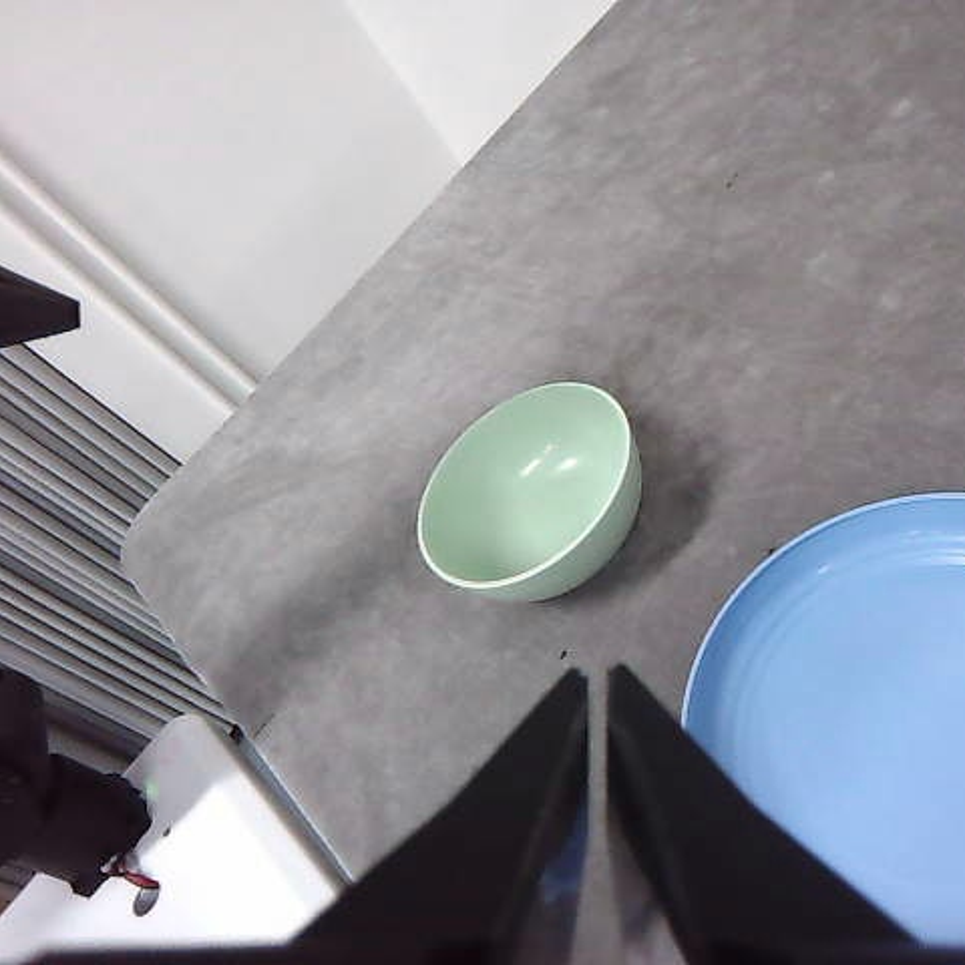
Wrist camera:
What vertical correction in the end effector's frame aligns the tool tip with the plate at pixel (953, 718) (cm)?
14.4 cm down
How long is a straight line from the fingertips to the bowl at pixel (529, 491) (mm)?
438 mm
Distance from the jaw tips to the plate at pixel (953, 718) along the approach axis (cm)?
19.4 cm
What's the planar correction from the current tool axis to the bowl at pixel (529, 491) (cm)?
3.9 cm left, then 13.7 cm down
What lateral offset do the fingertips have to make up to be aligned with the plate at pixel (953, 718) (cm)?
14.1 cm right
